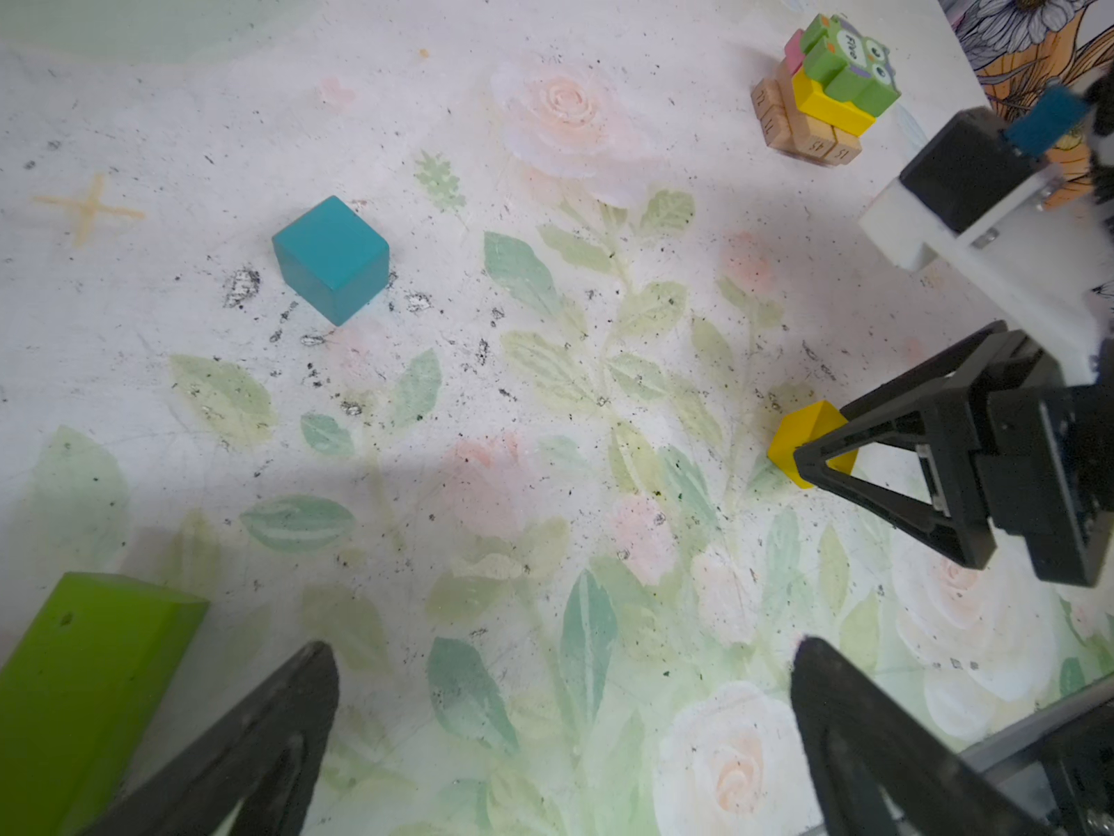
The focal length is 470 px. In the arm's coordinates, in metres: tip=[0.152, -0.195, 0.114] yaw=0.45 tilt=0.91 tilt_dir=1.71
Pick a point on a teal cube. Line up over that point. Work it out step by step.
Teal cube: pixel (332, 256)
Going straight down, the gripper lands at: (466, 642)
Gap right in the picture ≈ -0.067 m
Gap up in the picture ≈ 0.130 m
Picture right, in the arm's axes = (cos(yaw), sin(yaw)) = (cos(0.45), sin(0.45)) = (0.900, 0.435)
Picture up, in the arm's axes = (-sin(yaw), cos(yaw)) = (-0.435, 0.900)
Move = gap right × picture right + gap up × picture up = -0.067 × (0.900, 0.435) + 0.130 × (-0.435, 0.900) = (-0.117, 0.088) m
Goal = tip + move = (0.152, -0.195) + (-0.117, 0.088) = (0.035, -0.107) m
Length of the move = √((-0.117)² + 0.088²) = 0.146 m
Lined up before the move (within 0.02 m)? 0.146 ≥ 0.02, so no
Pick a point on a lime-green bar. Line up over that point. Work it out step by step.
Lime-green bar: pixel (53, 695)
Going straight down, the gripper lands at: (466, 642)
Gap right in the picture ≈ -0.111 m
Gap up in the picture ≈ -0.007 m
Picture right, in the arm's axes = (cos(yaw), sin(yaw)) = (cos(0.45), sin(0.45)) = (0.900, 0.435)
Picture up, in the arm's axes = (-sin(yaw), cos(yaw)) = (-0.435, 0.900)
Move = gap right × picture right + gap up × picture up = -0.111 × (0.900, 0.435) + (-0.007) × (-0.435, 0.900) = (-0.097, -0.055) m
Goal = tip + move = (0.152, -0.195) + (-0.097, -0.055) = (0.055, -0.250) m
Length of the move = √((-0.097)² + (-0.055)²) = 0.112 m
Lined up before the move (within 0.02 m)? 0.112 ≥ 0.02, so no
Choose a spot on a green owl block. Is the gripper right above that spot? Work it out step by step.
Green owl block: pixel (849, 61)
Going straight down, the gripper lands at: (466, 642)
Gap right in the picture ≈ 0.221 m
Gap up in the picture ≈ 0.331 m
Picture right, in the arm's axes = (cos(yaw), sin(yaw)) = (cos(0.45), sin(0.45)) = (0.900, 0.435)
Picture up, in the arm's axes = (-sin(yaw), cos(yaw)) = (-0.435, 0.900)
Move = gap right × picture right + gap up × picture up = 0.221 × (0.900, 0.435) + 0.331 × (-0.435, 0.900) = (0.055, 0.394) m
Goal = tip + move = (0.152, -0.195) + (0.055, 0.394) = (0.207, 0.199) m
Length of the move = √(0.055² + 0.394²) = 0.398 m
Lined up (within 0.02 m)? 0.398 ≥ 0.02, so no
